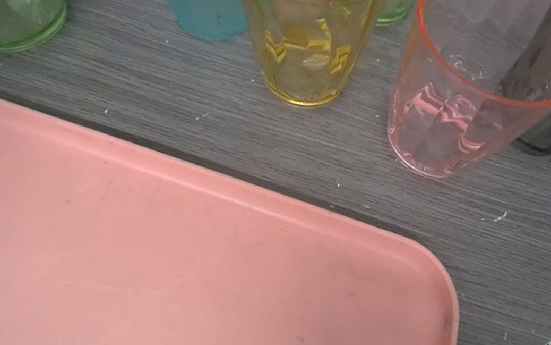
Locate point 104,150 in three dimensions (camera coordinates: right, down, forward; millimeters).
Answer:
(-98, -11, 228)

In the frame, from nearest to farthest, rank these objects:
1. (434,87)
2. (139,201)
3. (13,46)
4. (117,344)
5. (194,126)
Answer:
(434,87) < (117,344) < (139,201) < (194,126) < (13,46)

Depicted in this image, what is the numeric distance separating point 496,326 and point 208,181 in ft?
0.59

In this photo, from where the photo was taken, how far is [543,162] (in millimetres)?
224

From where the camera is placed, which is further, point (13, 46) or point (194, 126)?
point (13, 46)

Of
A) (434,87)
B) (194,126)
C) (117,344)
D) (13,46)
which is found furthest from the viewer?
(13,46)

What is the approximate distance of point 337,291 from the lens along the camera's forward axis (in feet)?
0.62

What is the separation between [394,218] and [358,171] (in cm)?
3.6

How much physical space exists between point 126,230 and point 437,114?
174 mm

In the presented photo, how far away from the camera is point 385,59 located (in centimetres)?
26.3

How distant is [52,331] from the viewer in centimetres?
18.8

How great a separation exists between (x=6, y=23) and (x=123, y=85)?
0.225 ft

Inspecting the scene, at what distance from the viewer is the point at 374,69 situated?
0.26 metres

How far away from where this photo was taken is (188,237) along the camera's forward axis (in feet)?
0.68

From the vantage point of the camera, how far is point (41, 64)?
0.852 ft

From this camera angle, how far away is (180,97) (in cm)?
24.8

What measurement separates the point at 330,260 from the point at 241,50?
0.506 ft

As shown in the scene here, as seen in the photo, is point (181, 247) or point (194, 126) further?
point (194, 126)

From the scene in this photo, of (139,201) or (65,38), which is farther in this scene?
(65,38)

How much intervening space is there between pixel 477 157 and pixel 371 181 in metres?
0.06

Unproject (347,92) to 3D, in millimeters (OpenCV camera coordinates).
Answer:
(52, -52, 250)

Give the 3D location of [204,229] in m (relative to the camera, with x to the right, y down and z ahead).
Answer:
(-0.038, 0.031, 0.208)

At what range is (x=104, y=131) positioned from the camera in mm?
238
